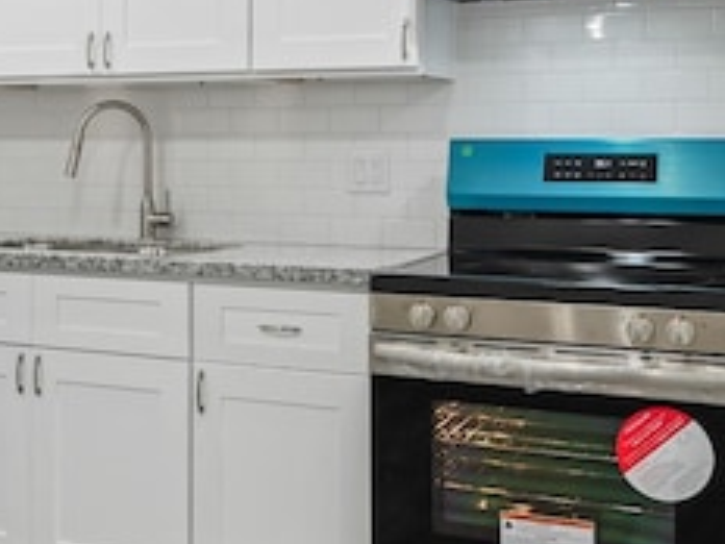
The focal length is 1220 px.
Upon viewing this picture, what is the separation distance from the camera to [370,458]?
2.91 meters

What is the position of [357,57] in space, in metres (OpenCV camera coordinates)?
(-0.01, -0.55, 3.13)

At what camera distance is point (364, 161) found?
3.51 meters

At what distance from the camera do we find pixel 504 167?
10.5 feet

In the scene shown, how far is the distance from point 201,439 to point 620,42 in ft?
4.85

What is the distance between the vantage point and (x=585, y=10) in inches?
127

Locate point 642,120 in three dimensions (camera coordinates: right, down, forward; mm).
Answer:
(710, -394, 3203)

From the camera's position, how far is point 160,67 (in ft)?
11.0

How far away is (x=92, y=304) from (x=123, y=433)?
34 cm

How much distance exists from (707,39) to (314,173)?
1.14 metres

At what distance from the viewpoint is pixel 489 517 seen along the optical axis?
2.77 m

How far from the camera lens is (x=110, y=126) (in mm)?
3845

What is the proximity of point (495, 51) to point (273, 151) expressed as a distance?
732 millimetres

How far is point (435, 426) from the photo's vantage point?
110 inches

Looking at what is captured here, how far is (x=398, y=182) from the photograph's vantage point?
11.4 ft

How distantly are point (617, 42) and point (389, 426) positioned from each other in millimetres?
1182

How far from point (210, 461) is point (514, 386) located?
0.85 meters

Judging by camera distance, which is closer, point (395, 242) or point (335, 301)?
point (335, 301)

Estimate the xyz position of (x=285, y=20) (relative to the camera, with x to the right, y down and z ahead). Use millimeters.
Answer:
(-203, -668, 3197)
